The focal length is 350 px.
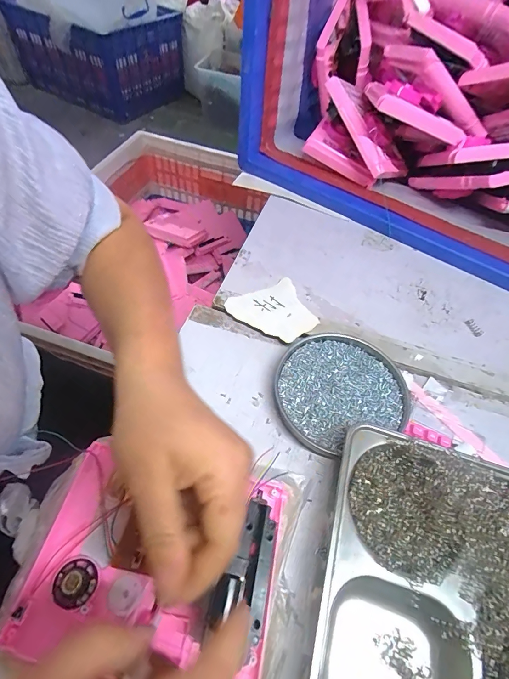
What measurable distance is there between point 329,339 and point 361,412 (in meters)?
0.089

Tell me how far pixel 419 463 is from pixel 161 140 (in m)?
1.283

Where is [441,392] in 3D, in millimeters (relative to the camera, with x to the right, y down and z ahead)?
(208, 58, 392)

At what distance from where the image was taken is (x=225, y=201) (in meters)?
1.233

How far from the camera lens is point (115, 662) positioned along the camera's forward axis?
5.61 inches

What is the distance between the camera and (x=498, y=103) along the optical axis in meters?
0.519

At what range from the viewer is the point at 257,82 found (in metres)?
0.525

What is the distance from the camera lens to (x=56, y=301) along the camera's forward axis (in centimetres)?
79.5

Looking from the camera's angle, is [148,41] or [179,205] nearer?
[179,205]

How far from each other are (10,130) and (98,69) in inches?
89.63

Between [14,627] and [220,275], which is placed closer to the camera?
[14,627]

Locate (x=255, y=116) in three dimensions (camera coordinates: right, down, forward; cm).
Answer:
(0.1, -35.8, 56.8)

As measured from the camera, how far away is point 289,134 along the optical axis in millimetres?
658

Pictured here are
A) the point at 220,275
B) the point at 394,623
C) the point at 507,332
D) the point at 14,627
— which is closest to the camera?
the point at 14,627

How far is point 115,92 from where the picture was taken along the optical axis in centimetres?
199.1

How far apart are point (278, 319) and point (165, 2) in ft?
8.184

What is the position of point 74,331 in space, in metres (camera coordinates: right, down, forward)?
(-0.415, -0.017, 0.813)

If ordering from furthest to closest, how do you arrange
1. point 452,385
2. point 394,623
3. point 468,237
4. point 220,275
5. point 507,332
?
point 220,275, point 468,237, point 507,332, point 452,385, point 394,623

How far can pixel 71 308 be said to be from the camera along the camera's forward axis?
2.631ft

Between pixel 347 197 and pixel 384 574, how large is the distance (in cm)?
49.5

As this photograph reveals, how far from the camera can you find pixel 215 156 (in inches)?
44.94

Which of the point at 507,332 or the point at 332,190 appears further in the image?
the point at 332,190

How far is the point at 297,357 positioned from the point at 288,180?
1.159ft
